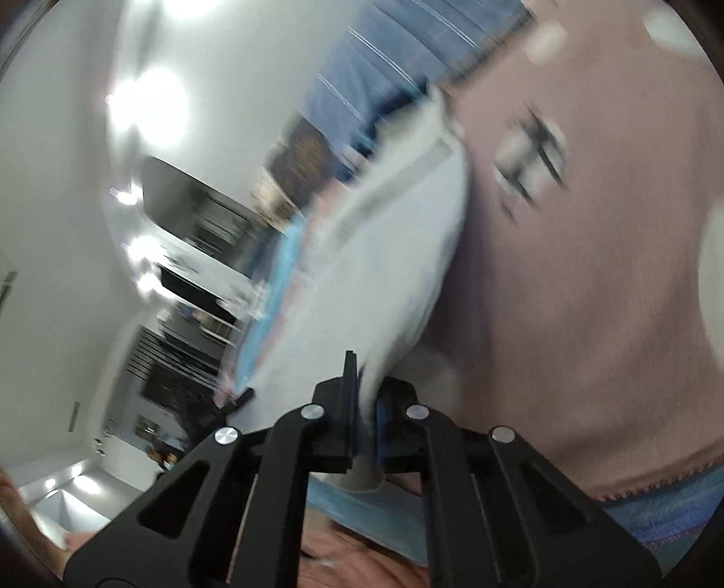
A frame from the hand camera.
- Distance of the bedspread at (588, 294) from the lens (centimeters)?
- 9 centimeters
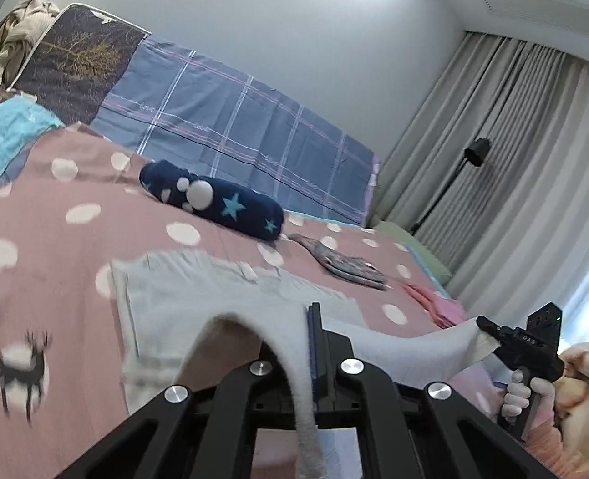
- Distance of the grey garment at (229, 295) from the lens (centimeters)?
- 41 centimeters
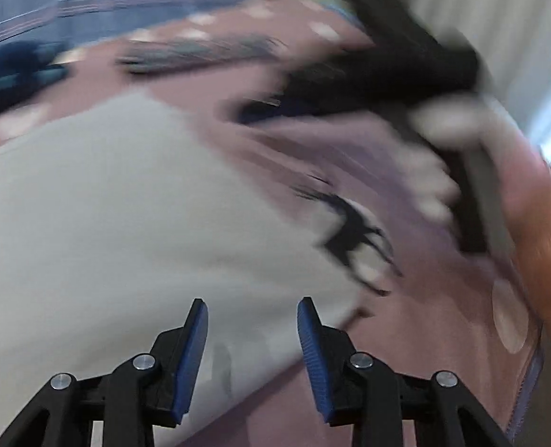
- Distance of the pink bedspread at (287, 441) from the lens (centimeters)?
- 11 centimeters
